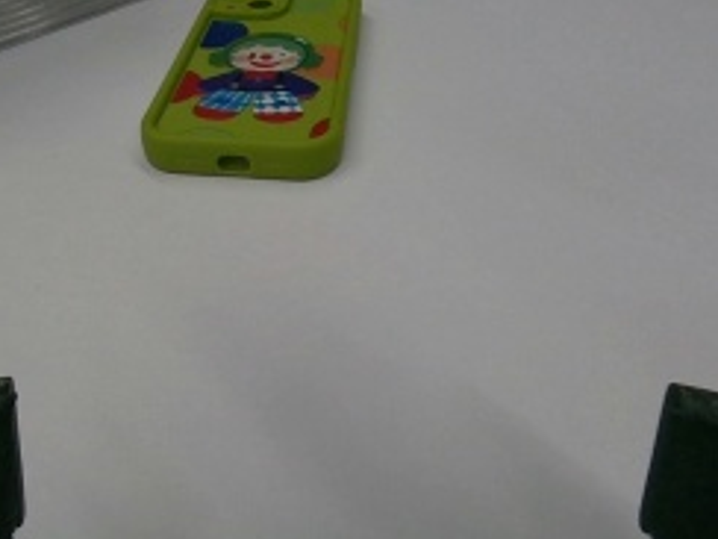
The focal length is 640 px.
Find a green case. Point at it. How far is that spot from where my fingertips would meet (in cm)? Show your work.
Where the fingertips would meet: pixel (318, 388), depth: about 11.2 cm
Green case: pixel (242, 119), depth: about 24.1 cm
Forward = object depth - fingertip depth = 24.1 - 11.2 = 12.9 cm
Right of the fingertips: about -1.8 cm
Down from the fingertips: about -9.4 cm
Distance = sqrt(forward^2 + right^2 + down^2) = sqrt(12.9^2 + (-1.8)^2 + (-9.4)^2) = 16.1 cm
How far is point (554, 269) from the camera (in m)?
0.20
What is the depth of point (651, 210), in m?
0.21
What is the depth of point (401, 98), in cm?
26.8
